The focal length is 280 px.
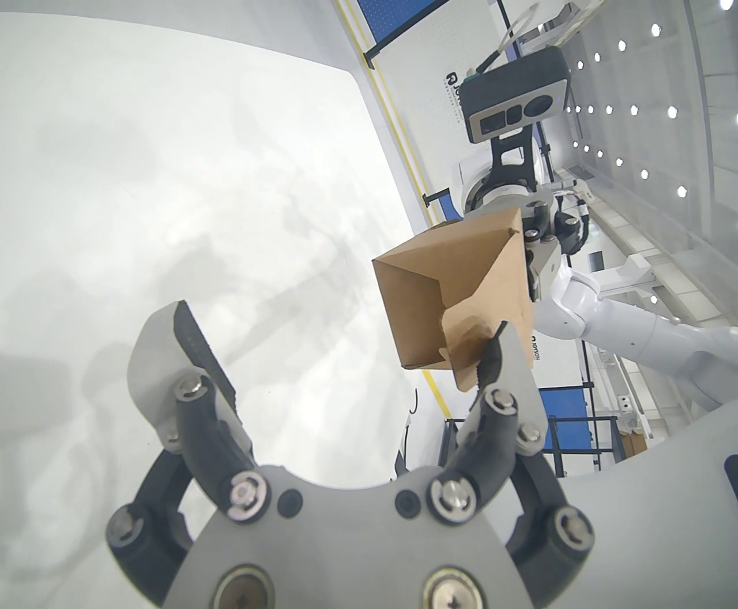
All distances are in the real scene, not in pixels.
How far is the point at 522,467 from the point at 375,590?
5.4 centimetres

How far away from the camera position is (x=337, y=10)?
217.3 centimetres

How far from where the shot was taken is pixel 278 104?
347mm

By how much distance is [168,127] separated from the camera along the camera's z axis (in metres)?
0.22

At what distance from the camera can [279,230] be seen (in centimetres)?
31.2

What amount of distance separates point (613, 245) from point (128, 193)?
6.90 m

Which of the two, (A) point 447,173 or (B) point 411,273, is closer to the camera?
(B) point 411,273

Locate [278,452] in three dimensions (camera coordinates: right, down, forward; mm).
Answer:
(-70, 135, 257)

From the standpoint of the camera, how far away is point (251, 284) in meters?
0.27

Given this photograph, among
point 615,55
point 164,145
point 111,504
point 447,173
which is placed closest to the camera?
point 111,504

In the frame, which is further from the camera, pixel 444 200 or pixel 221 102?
pixel 444 200

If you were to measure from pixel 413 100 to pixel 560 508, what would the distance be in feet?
10.40

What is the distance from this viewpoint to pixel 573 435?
2.26 meters

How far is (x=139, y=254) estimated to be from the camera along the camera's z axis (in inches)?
7.52

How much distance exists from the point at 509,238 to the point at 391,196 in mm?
534

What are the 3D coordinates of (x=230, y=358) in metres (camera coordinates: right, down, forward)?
(-0.105, 0.043, 0.235)

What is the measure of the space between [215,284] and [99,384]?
10.9 centimetres

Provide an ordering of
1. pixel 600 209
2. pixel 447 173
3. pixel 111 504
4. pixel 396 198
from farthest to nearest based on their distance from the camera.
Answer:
pixel 600 209 → pixel 447 173 → pixel 396 198 → pixel 111 504

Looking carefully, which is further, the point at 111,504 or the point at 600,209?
the point at 600,209

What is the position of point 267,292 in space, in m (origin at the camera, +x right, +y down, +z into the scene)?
(-0.088, -0.017, 0.283)

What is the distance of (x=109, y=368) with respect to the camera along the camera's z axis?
0.16 m

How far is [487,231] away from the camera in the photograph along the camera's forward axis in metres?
0.14

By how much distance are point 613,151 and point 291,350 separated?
735.8cm
